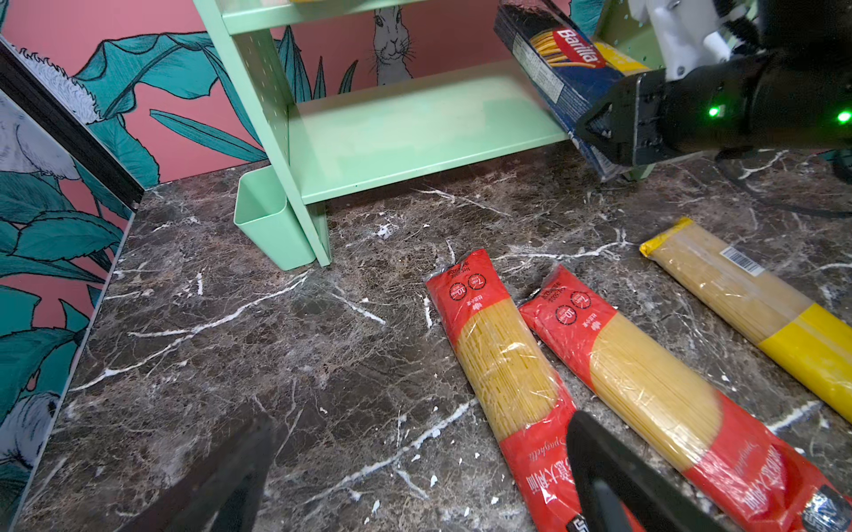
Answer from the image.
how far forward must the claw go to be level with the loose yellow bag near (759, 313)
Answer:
About 19.1 centimetres.
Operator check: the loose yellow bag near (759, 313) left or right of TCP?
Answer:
Right.
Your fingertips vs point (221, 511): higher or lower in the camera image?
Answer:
Higher.
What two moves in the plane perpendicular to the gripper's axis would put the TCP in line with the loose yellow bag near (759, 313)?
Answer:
36.5 centimetres to the right, 10.4 centimetres down.
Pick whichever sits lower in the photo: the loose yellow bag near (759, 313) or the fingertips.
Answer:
The fingertips.
